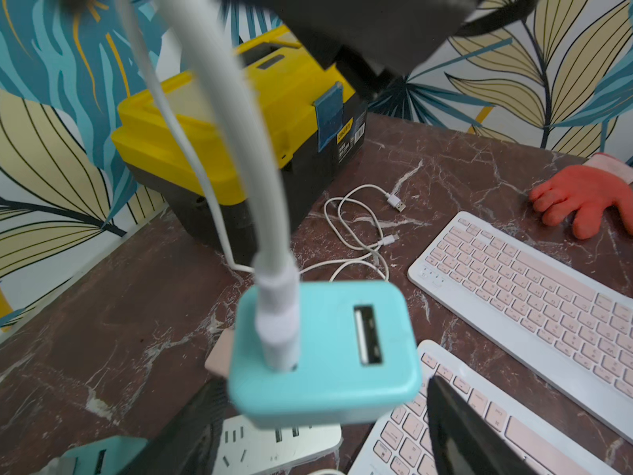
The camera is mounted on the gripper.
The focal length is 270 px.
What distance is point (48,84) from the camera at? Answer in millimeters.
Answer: about 318mm
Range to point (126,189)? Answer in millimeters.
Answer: about 426mm
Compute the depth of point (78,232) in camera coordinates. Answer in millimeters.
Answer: about 385mm
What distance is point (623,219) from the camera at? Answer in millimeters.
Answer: about 360mm
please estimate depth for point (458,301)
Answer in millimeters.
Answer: about 305mm
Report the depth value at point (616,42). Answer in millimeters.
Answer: about 407mm
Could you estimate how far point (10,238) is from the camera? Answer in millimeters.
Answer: about 326mm
